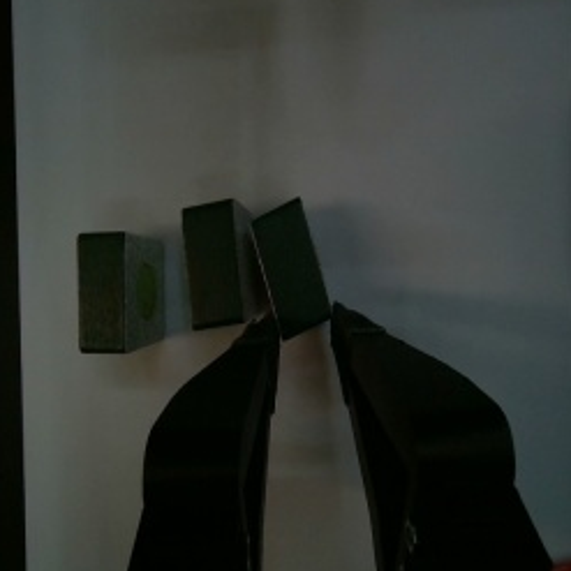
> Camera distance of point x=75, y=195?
177 mm
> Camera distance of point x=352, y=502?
165 mm
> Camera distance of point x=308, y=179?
165 mm
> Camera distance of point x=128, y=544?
176 mm
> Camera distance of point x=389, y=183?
161 mm
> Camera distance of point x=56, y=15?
177 mm
